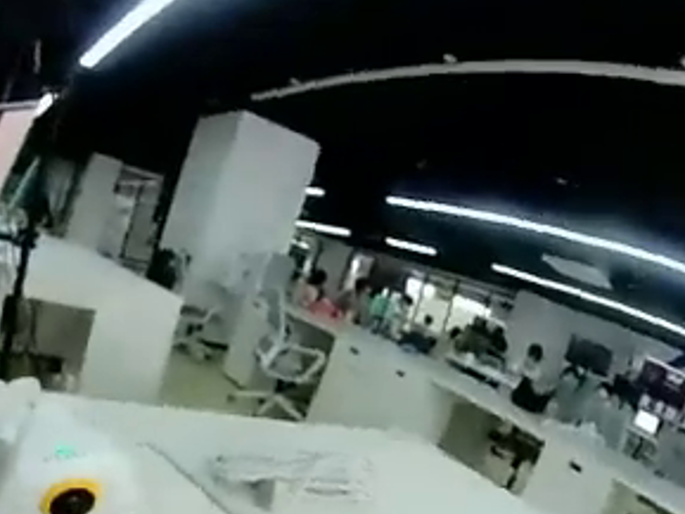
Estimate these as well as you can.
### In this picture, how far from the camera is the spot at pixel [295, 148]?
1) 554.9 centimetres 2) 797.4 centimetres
1)

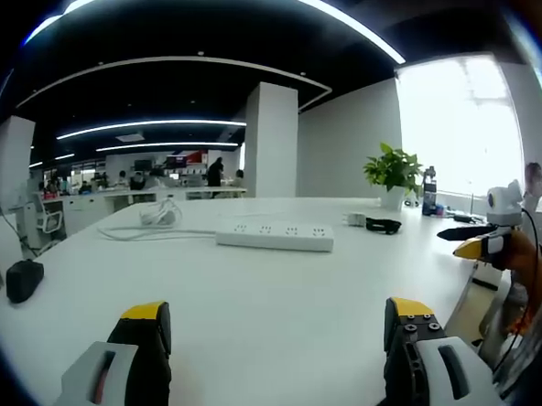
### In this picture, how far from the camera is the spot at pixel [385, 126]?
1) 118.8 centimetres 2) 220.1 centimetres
2)

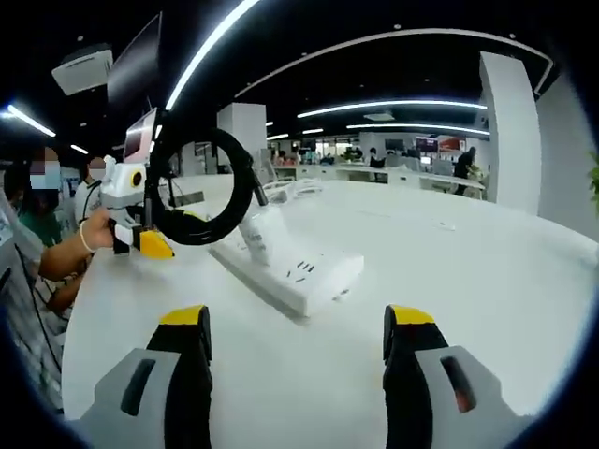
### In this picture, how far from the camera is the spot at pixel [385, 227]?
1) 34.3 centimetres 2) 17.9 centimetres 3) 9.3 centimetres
1)

